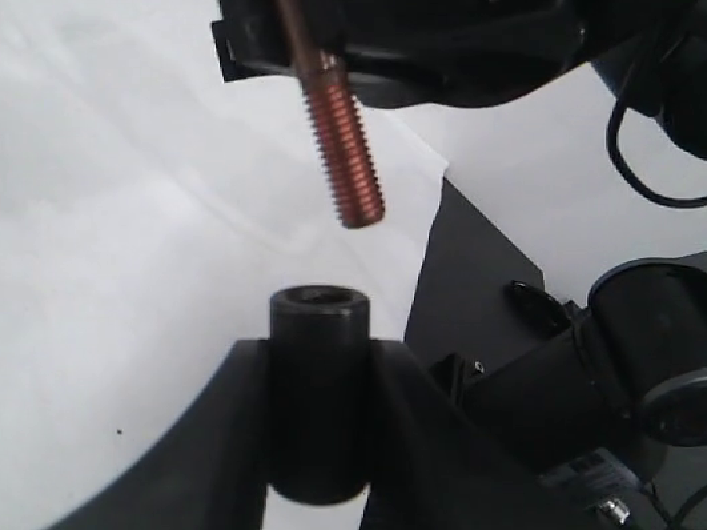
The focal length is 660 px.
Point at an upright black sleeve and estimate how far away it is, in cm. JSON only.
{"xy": [317, 365], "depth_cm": 10.4}
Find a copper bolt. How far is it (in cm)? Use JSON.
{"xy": [334, 137], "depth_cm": 13.7}
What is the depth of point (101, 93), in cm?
39.5
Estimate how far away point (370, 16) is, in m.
0.14
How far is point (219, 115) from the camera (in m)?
0.47
